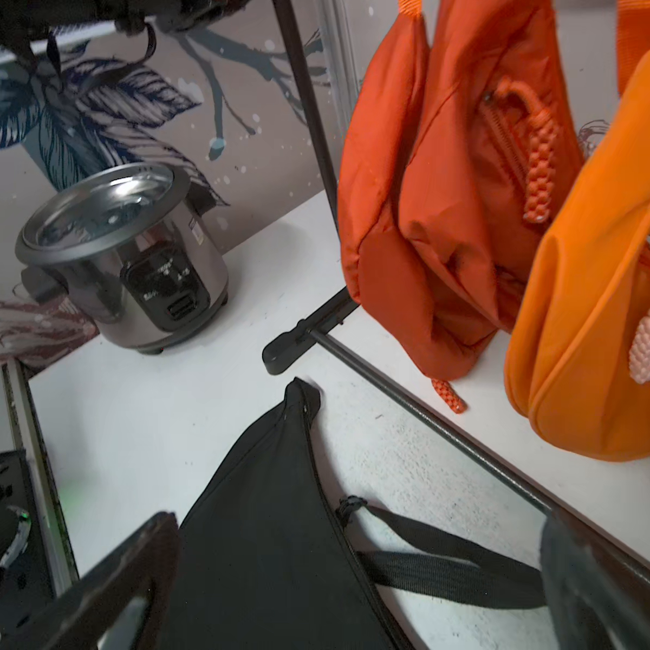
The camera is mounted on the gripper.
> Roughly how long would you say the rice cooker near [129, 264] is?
It's 23.8 centimeters long.
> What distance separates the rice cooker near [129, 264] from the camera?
The rice cooker near [129, 264] sits about 40.5 centimeters away.
